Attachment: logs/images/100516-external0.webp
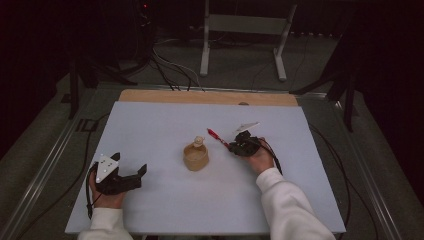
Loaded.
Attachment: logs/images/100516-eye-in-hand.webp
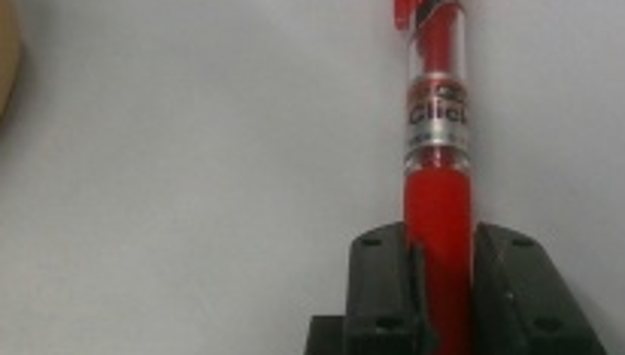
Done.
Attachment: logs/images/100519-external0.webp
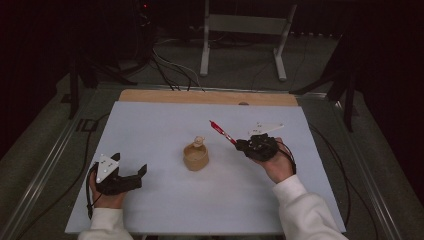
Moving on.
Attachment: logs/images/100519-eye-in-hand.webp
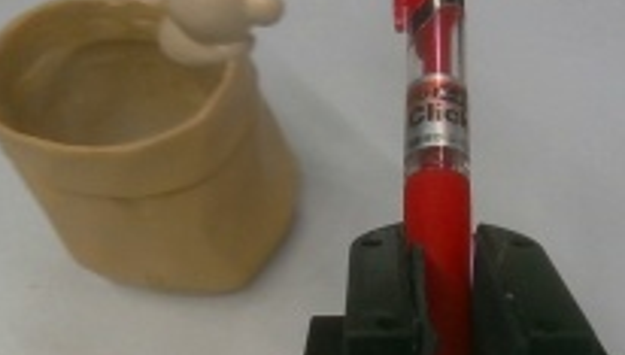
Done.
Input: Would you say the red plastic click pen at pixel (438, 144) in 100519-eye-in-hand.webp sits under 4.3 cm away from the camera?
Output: Nope.
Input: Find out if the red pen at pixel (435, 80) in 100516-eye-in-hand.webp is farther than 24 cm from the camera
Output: Nope.
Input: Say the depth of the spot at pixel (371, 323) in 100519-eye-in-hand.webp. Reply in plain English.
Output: Looks like 7.6 cm.
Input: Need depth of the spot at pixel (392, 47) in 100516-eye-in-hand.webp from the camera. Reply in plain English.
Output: It's roughly 14.0 cm from the lens.
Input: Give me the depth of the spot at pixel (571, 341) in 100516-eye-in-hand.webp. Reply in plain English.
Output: It's 6.8 cm away.
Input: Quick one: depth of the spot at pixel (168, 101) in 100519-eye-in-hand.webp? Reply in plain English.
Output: That's 24.7 cm.
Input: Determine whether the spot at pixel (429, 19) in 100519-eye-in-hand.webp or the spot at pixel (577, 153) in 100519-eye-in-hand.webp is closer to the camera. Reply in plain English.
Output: The nearer one is the spot at pixel (429, 19) in 100519-eye-in-hand.webp.
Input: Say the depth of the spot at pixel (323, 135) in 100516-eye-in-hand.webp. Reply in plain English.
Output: It's about 13.2 cm away.
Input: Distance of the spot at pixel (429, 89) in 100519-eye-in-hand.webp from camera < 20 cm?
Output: Yep.
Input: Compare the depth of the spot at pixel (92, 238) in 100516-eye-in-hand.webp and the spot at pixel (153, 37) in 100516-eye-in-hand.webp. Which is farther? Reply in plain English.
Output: The spot at pixel (153, 37) in 100516-eye-in-hand.webp is the more distant one.
